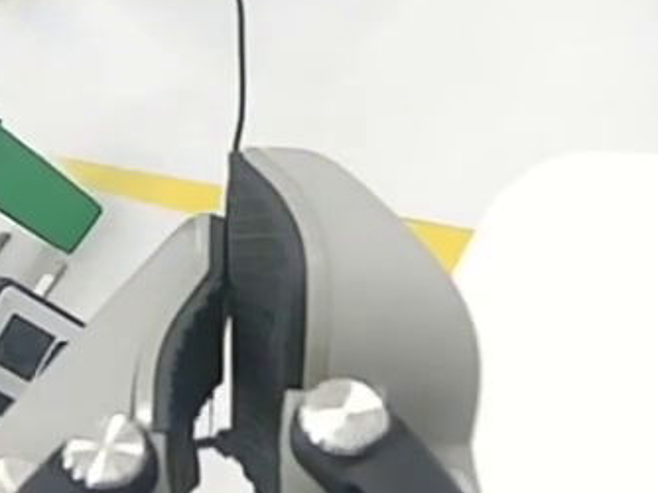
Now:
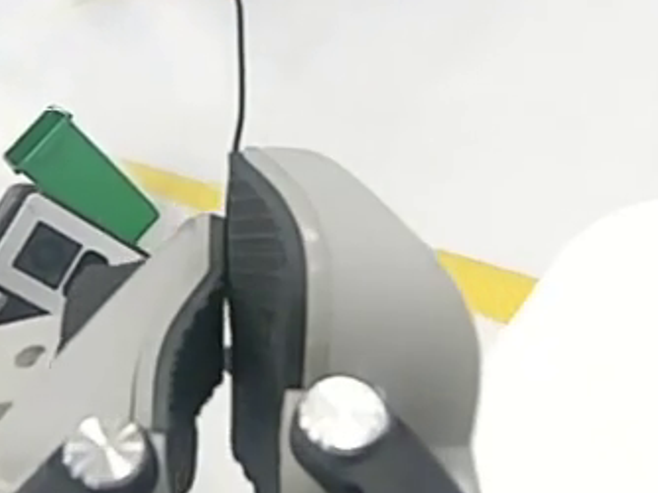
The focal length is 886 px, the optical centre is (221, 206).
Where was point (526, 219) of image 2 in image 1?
[463, 171]
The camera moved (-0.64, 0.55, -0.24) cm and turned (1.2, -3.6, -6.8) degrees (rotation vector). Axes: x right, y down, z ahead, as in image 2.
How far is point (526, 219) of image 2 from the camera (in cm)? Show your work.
Match in image 1: (463, 171)
Lens distortion: small
Without the rotation = (463, 171) rotated by (-1.2, 3.6, 6.8) degrees = (525, 222)
Shift in y = 222 − 219 = 3 px, too small to triangulate
Depth by eye ≈ 166.1 cm
